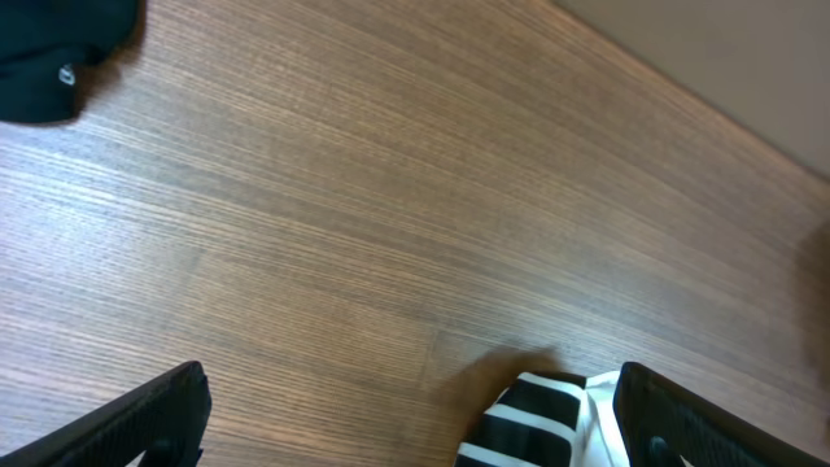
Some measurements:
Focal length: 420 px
From the TCP, which is closer: the fabric located at x=549, y=422 or the black garment located at x=59, y=33? Answer in JSON.
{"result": "fabric"}
